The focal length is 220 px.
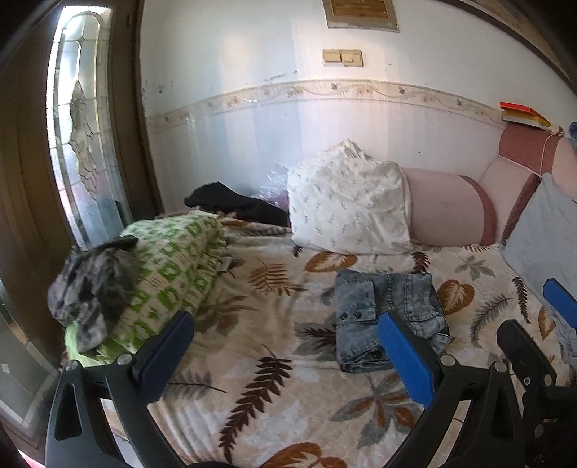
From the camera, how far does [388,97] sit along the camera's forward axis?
69.3 centimetres

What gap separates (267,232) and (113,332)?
0.556 m

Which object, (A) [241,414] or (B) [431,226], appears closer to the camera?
(A) [241,414]

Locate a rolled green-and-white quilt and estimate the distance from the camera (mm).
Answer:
[169, 273], 366 mm

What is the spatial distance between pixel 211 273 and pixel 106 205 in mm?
736

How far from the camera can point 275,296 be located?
49.6 centimetres

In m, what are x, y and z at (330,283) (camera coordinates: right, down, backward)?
(0.113, 0.088, -0.536)

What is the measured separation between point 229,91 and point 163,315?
3.236 ft

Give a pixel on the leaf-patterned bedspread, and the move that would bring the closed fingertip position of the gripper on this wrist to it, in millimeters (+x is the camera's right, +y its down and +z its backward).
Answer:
(252, 345), offset (-59, 144, -244)

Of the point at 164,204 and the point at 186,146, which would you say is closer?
the point at 186,146

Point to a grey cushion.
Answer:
(541, 237)

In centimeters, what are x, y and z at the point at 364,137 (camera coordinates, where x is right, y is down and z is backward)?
(33.6, -47.0, -81.6)

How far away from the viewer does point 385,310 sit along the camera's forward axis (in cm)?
36.6

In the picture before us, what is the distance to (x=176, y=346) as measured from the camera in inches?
3.43

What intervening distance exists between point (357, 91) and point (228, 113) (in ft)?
1.954

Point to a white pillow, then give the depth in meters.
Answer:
[349,205], 0.618 meters

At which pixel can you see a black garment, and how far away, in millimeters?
[234, 205], 774 millimeters

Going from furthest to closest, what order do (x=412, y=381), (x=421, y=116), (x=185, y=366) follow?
(x=421, y=116) → (x=185, y=366) → (x=412, y=381)

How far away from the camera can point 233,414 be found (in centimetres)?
26.6

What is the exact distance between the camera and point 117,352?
23.5 centimetres

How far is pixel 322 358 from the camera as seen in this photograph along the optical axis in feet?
1.173

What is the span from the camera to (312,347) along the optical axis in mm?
385

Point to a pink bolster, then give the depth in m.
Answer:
(447, 208), 0.617 m
